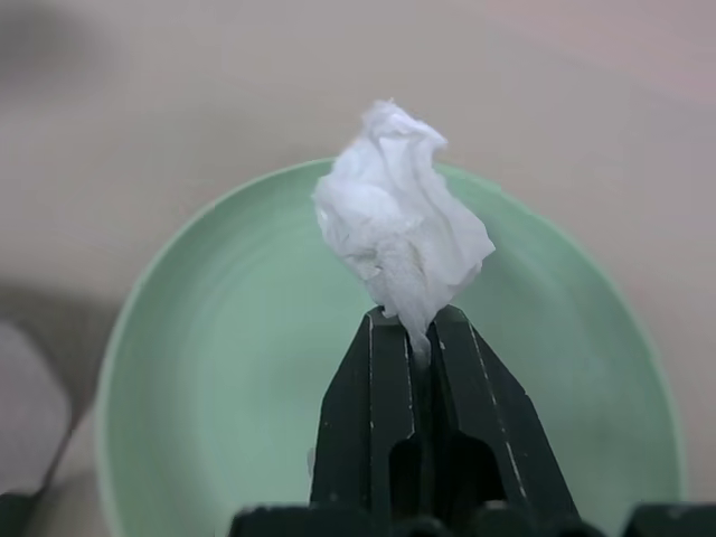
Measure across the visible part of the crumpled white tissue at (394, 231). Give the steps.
Physical span ≈ 2.8 cm
Edges: (350, 268), (448, 187)
Span in the image = √((448 − 350)² + (268 − 187)²) = 127 px
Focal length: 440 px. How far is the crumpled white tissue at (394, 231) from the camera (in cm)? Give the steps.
Distance from the camera = focal length × physical span / span in the image = 440 × 2.8 / 127 = 9.7 cm
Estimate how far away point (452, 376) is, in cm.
7.1
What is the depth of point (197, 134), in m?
0.202
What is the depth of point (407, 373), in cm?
7.2
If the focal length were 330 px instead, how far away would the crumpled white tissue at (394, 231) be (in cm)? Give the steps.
Distance from the camera = focal length × physical span / span in the image = 330 × 2.8 / 127 = 7.3 cm
